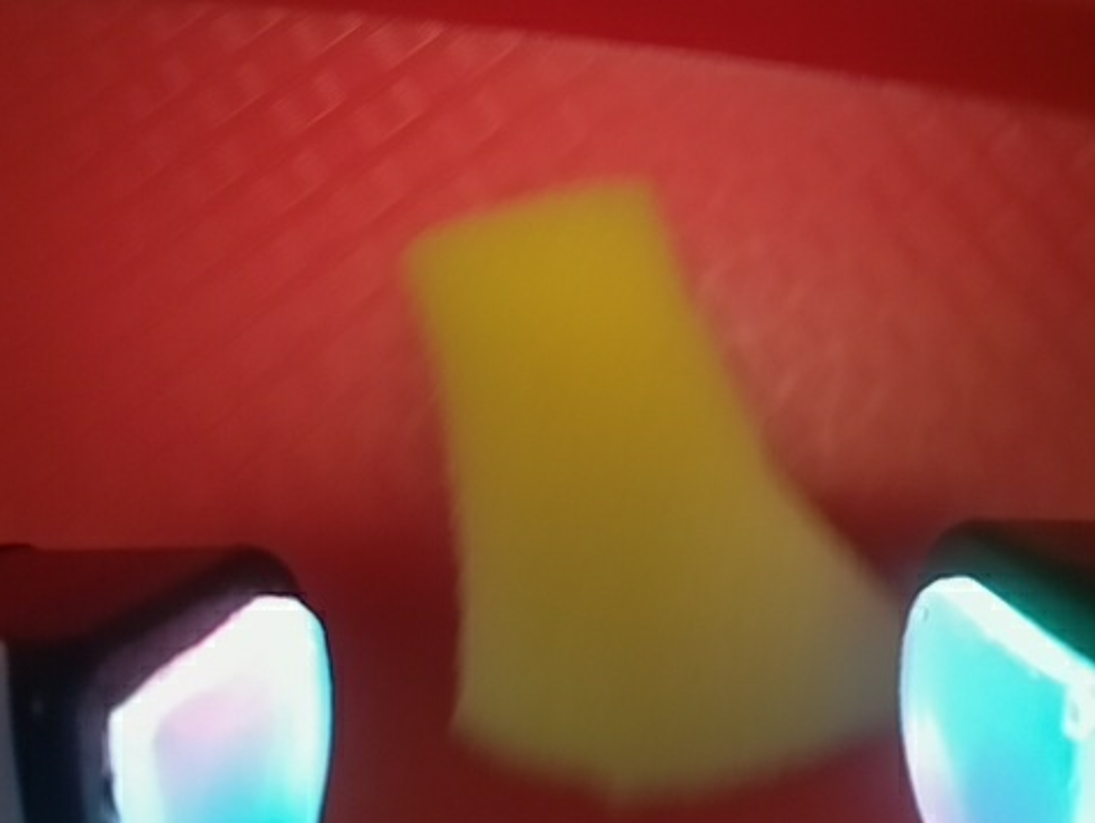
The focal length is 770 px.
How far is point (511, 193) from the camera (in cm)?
12.4
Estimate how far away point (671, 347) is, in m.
0.121
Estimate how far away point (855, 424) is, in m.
0.119
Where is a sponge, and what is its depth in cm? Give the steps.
Pixel: (611, 500)
Opposite edges: (620, 186), (684, 790)
Apparent size = √((684 - 620)² + (790 - 186)²) = 607 px
Actual size ≈ 9.4 cm
Depth = focal length × actual size / apparent size = 770 × 9.4 / 607 = 11.9 cm
